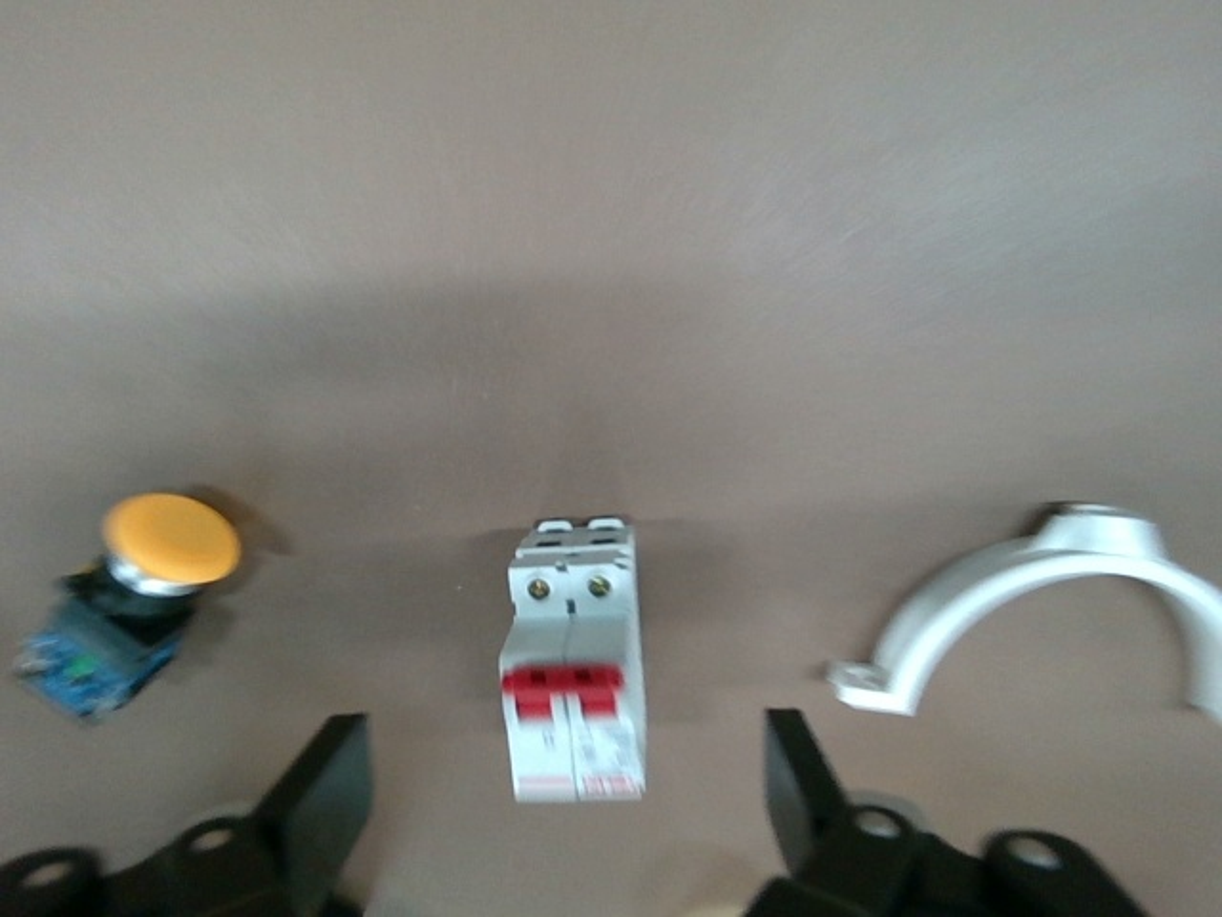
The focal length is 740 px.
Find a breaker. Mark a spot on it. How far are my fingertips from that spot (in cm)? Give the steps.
Where the fingertips would meet: pixel (566, 730), depth ≈ 16.4 cm
Breaker: pixel (569, 658), depth ≈ 20.3 cm
Forward = object depth − fingertip depth = 20.3 − 16.4 = 3.9 cm
Right of the fingertips ≈ -0.2 cm
Down from the fingertips ≈ -0.6 cm
Distance = √(forward² + right² + down²) = √(3.9² + (-0.2)² + (-0.6)²) = 4.0 cm
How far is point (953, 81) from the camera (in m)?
0.219
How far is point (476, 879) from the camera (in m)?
0.302
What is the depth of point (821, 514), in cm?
25.5
